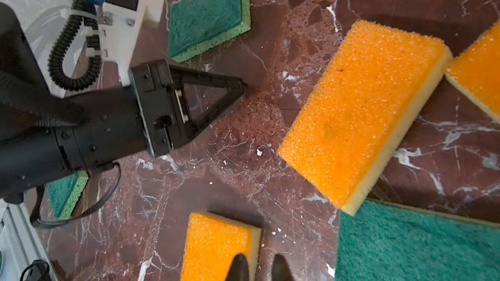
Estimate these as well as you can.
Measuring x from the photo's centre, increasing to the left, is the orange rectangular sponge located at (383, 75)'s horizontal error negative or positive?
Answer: Negative
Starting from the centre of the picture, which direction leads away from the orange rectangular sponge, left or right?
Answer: Left
